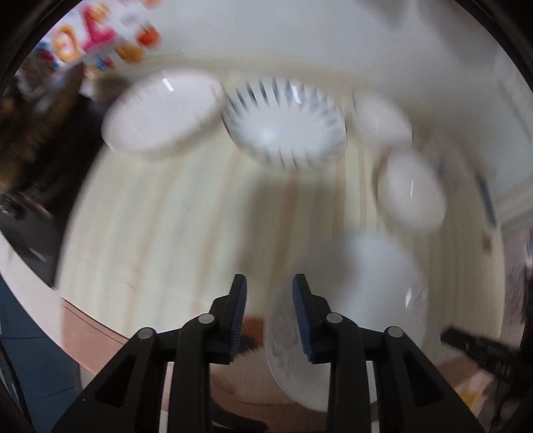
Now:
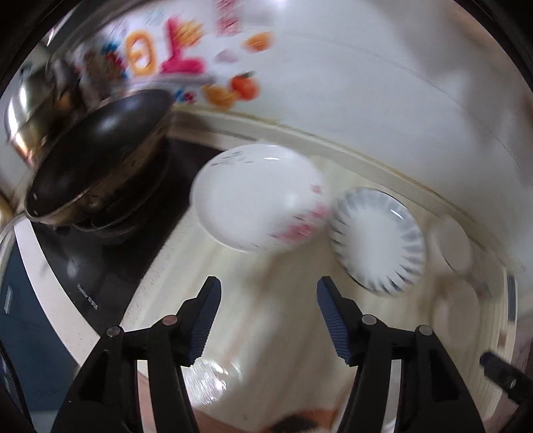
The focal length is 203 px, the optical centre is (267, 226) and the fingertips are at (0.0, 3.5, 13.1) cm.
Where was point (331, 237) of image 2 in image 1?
[231, 128]
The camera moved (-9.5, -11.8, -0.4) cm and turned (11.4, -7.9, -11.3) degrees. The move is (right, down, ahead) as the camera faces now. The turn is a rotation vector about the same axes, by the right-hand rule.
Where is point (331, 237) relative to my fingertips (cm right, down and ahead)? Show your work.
Match in image 1: (231, 128)
Lens distortion: too large to triangulate
Depth by eye ≈ 32.8 cm
Right of the camera ≈ 10.8 cm
Down from the camera ≈ 1.8 cm
From the fingertips = (right, down, depth) − fingertips = (10.8, 1.8, 32.8) − (0.0, 3.5, 13.1) = (10.8, -1.7, 19.7) cm
If I closed now, would that point be between the fingertips? no
